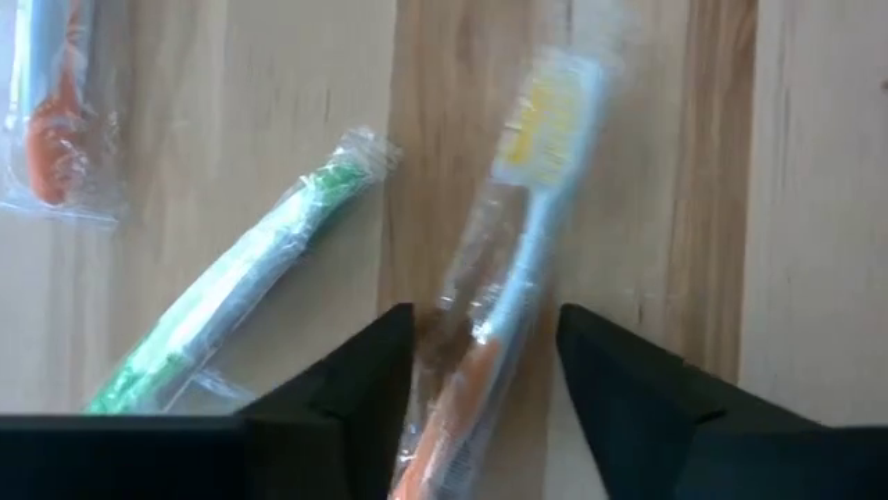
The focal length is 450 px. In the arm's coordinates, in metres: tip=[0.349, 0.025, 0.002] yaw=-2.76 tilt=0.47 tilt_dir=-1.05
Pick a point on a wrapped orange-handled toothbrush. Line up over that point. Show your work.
Wrapped orange-handled toothbrush: pixel (512, 267)
Going straight down, the gripper lands at: (488, 332)
Error right in the picture ≈ 0.006 m
Error up in the picture ≈ 0.014 m
Picture right, in the arm's axes = (cos(yaw), sin(yaw)) = (cos(-2.76), sin(-2.76)) = (-0.928, -0.372)
Picture up, in the arm's axes = (-sin(yaw), cos(yaw)) = (0.372, -0.928)
Move = error right × picture right + error up × picture up = 0.006 × (-0.928, -0.372) + 0.014 × (0.372, -0.928) = (0.000, -0.015) m
New position = tip + move = (0.349, 0.025) + (0.000, -0.015) = (0.349, 0.010) m
Length of the move = √(0.000² + (-0.015)²) = 0.015 m
Lined up to begin with (within 0.02 m)? 0.015 < 0.02, so yes
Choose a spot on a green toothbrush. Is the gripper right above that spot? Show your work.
Green toothbrush: pixel (237, 284)
Going straight down, the gripper lands at: (488, 332)
Error right in the picture ≈ -0.055 m
Error up in the picture ≈ 0.011 m
Picture right, in the arm's axes = (cos(yaw), sin(yaw)) = (cos(-2.76), sin(-2.76)) = (-0.928, -0.372)
Picture up, in the arm's axes = (-sin(yaw), cos(yaw)) = (0.372, -0.928)
Move = error right × picture right + error up × picture up = -0.055 × (-0.928, -0.372) + 0.011 × (0.372, -0.928) = (0.055, 0.010) m
New position = tip + move = (0.349, 0.025) + (0.055, 0.010) = (0.404, 0.035) m
Length of the move = √(0.055² + 0.010²) = 0.056 m
Lined up (within 0.02 m)? 0.056 ≥ 0.02, so no
